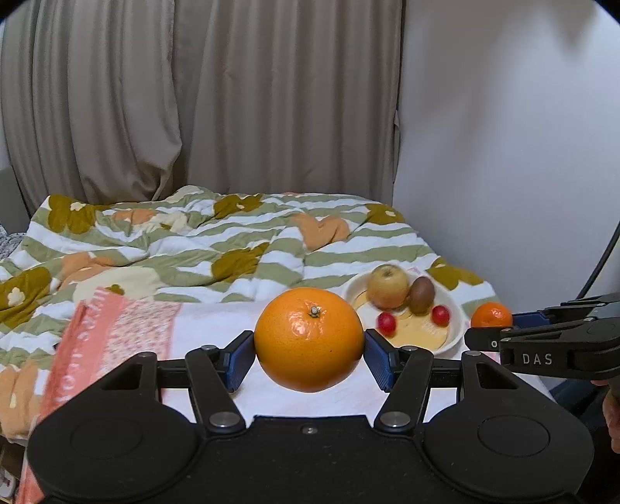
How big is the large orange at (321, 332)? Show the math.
Real span ≈ 5.3 cm
Endpoints: (258, 358), (359, 318)
Span in pixels = sqrt((359 - 258)^2 + (358 - 318)^2) = 109 px
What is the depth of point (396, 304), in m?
0.445
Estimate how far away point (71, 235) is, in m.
0.799
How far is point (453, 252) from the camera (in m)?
1.105
